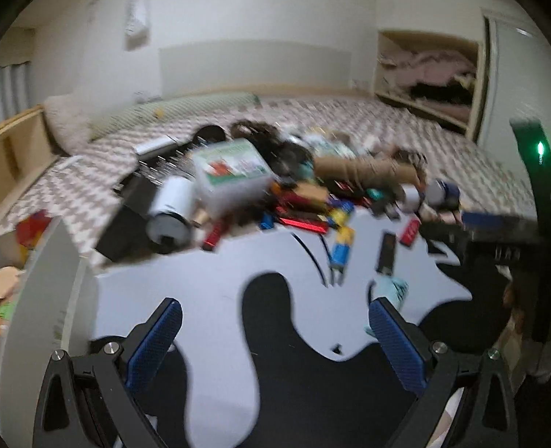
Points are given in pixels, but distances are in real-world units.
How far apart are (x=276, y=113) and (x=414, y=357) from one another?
1019 millimetres

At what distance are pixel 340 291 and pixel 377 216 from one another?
17.7 cm

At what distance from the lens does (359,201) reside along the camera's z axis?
0.38m

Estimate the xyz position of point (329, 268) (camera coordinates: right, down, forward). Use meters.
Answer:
(0.066, 0.053, 0.263)

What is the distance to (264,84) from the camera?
3.685 ft

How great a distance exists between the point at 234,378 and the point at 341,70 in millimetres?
1627

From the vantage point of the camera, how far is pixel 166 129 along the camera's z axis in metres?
0.80

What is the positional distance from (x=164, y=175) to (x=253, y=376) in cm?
39.9

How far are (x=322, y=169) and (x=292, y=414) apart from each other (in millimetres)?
342

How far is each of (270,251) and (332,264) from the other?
80 mm

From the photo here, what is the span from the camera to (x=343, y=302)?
0.732 ft

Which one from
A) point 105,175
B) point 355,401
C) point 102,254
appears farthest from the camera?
point 105,175

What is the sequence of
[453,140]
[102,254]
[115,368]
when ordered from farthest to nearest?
[453,140]
[102,254]
[115,368]

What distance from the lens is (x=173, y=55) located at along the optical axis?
837mm

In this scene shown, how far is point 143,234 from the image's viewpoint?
267mm

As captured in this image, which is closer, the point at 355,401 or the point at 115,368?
the point at 115,368

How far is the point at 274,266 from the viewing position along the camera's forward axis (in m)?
0.27

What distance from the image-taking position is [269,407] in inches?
5.39

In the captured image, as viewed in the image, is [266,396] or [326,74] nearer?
[266,396]

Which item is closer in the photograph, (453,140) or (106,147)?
(106,147)

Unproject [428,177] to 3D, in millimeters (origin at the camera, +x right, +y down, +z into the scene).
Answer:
(399, -126, 480)

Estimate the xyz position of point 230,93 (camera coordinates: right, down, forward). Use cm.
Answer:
(-23.6, -69.3, 102.7)

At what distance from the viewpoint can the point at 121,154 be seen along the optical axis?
2.026 ft
